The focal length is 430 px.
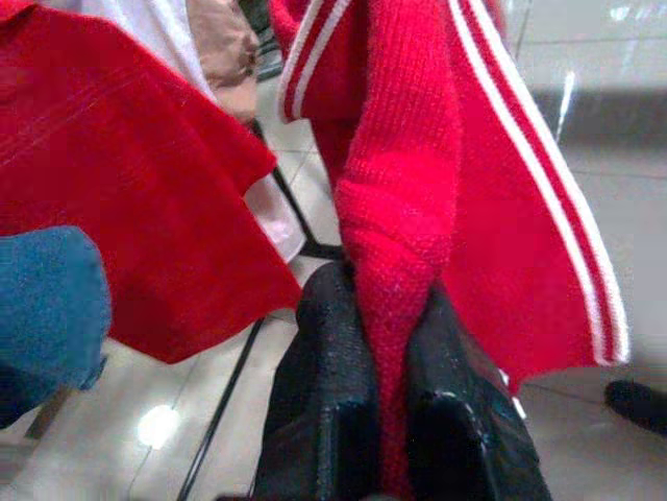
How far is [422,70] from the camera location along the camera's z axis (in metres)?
0.08

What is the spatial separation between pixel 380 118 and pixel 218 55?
50.6 centimetres

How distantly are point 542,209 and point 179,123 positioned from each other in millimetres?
473

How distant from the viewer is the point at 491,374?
2.42 inches

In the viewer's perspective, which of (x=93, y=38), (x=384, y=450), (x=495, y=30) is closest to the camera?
(x=384, y=450)

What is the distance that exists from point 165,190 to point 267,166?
5.51 inches

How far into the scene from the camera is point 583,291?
105 millimetres

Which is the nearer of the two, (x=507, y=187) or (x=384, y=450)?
(x=384, y=450)

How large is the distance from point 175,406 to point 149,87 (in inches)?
31.90

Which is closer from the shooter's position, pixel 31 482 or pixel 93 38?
pixel 93 38

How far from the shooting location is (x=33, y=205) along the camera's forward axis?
471mm

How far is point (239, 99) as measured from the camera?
1.811 ft

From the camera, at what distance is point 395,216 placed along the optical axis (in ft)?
0.24

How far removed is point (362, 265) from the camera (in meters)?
0.07

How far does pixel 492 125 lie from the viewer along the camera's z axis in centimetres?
9.6

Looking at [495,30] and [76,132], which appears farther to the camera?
[76,132]

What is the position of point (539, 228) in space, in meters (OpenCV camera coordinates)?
(0.050, -0.007, 0.104)

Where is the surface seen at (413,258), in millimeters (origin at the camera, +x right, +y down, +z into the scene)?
(12, 1, 69)

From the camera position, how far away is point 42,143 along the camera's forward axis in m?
0.43

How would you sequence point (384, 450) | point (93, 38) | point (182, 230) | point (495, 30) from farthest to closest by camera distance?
point (182, 230) → point (93, 38) → point (495, 30) → point (384, 450)

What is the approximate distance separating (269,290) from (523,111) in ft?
2.28

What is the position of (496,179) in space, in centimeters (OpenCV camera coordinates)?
(3.8, -1.8, 10.2)

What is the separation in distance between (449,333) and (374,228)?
0.070 ft
